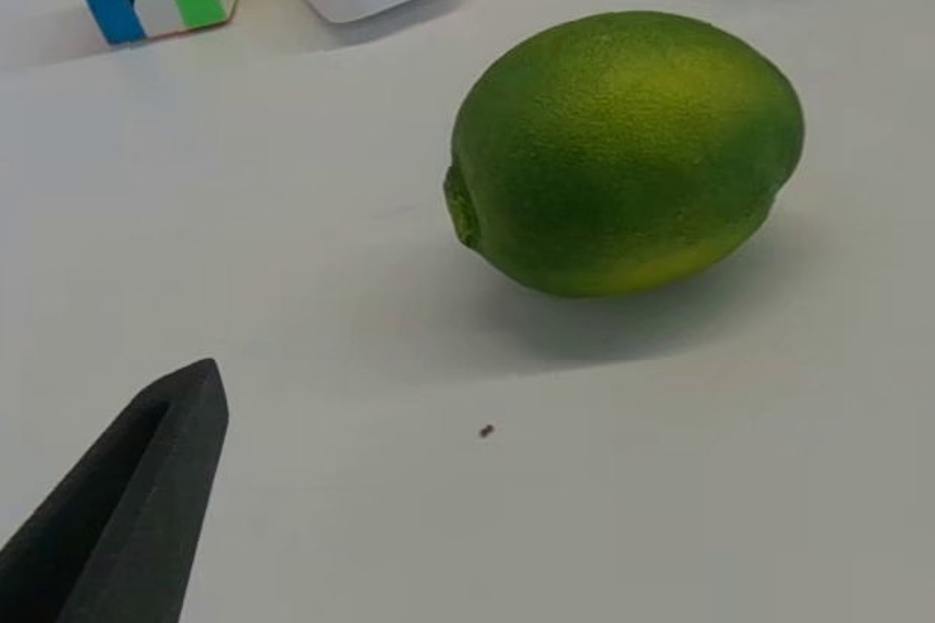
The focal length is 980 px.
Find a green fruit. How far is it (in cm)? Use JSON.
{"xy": [628, 151], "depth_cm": 21.5}
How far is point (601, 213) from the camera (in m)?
0.221
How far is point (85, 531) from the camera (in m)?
0.091
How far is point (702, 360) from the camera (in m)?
0.239
